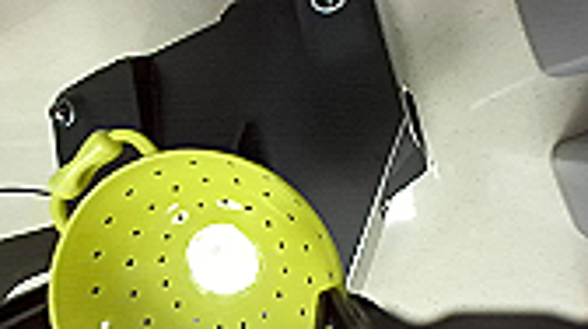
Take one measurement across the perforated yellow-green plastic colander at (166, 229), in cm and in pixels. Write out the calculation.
True size ≈ 11.3 cm
Opposite edges: (61, 229), (323, 229)
Size in the image = 323 - 61 = 262 px
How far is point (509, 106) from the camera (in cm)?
62.5
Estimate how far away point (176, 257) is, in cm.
15.8
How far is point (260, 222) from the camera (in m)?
0.16
